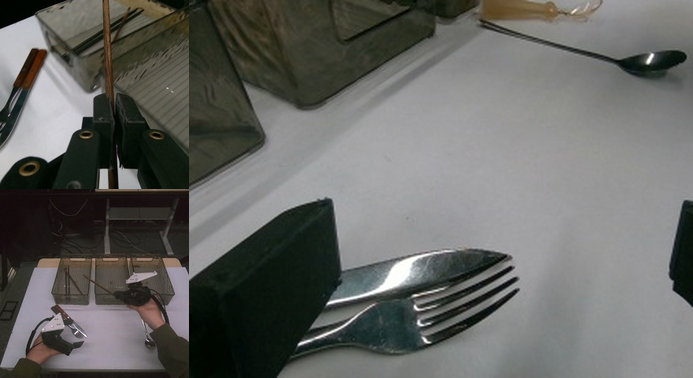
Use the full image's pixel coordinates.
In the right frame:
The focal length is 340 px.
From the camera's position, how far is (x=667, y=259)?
158 millimetres

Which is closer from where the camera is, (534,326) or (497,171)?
(534,326)

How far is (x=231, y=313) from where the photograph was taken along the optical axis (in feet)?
0.17

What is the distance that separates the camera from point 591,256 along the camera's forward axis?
159mm

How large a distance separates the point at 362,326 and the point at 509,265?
67mm

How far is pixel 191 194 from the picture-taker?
0.18 meters

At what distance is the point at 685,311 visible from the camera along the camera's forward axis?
140 millimetres

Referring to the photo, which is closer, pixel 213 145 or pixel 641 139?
pixel 213 145

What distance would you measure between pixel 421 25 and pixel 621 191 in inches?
8.12

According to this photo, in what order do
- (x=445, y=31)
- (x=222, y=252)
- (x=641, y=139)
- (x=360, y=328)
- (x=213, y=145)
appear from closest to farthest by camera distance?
(x=360, y=328) → (x=222, y=252) → (x=213, y=145) → (x=641, y=139) → (x=445, y=31)

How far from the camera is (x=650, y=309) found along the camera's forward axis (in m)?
0.14

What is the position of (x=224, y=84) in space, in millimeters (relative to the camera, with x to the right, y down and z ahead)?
(-103, -50, 174)

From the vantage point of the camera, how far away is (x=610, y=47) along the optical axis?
0.30 meters

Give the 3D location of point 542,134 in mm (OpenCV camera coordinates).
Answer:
(67, -36, 219)

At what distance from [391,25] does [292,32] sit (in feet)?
0.27

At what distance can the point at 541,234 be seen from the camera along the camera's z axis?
0.17 meters

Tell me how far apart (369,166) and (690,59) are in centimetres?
31.0
